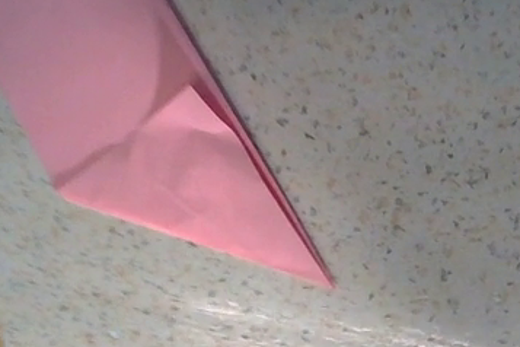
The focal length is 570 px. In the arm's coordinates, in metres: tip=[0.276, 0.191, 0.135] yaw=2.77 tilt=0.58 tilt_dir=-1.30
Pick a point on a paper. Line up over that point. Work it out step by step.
Paper: pixel (137, 136)
Spot straight below the gripper: (395, 209)
Gap right in the picture ≈ -0.109 m
Gap up in the picture ≈ 0.026 m
Picture right, in the arm's axes = (cos(yaw), sin(yaw)) = (cos(2.77), sin(2.77)) = (-0.932, 0.363)
Picture up, in the arm's axes = (-sin(yaw), cos(yaw)) = (-0.363, -0.932)
Move = gap right × picture right + gap up × picture up = -0.109 × (-0.932, 0.363) + 0.026 × (-0.363, -0.932) = (0.092, -0.064) m
New position = tip + move = (0.276, 0.191) + (0.092, -0.064) = (0.368, 0.127) m
Distance to move = √(0.092² + (-0.064)²) = 0.112 m
Lined up before the move (within 0.02 m)? 0.112 ≥ 0.02, so no
